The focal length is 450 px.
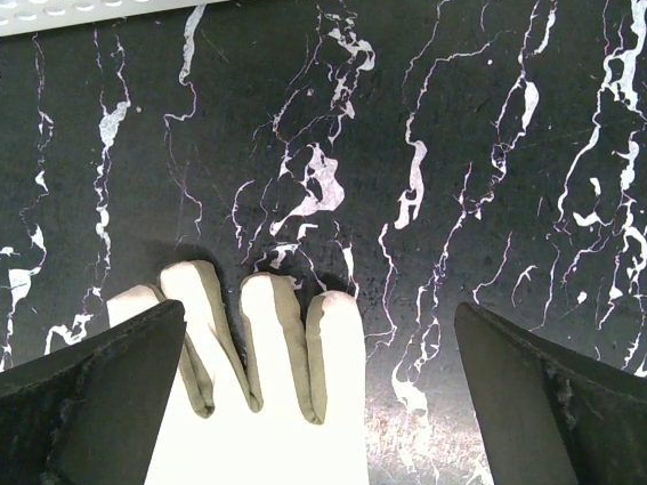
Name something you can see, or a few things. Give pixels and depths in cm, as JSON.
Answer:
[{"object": "glove", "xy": [263, 423], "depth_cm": 26.5}]

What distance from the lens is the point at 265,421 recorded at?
0.27m

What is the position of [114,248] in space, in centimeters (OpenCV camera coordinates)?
(-12.4, 0.3, 26.3)

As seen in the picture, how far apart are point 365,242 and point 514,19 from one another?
0.15m

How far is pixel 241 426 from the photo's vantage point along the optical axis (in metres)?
0.26

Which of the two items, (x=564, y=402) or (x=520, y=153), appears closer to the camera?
(x=564, y=402)

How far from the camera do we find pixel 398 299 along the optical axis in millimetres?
270

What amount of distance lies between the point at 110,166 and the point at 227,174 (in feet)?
0.22

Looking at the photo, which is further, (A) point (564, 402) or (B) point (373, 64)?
(B) point (373, 64)

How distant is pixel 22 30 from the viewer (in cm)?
23.9

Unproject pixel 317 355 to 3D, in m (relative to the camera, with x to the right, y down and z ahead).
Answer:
(-0.003, 0.064, 0.252)

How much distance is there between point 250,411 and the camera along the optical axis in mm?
262

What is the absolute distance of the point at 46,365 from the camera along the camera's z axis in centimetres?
8.9

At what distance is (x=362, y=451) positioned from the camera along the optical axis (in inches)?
10.72

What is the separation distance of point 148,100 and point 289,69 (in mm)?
83

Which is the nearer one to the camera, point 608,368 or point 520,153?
point 608,368

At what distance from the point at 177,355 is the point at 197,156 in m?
0.15

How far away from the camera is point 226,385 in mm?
255
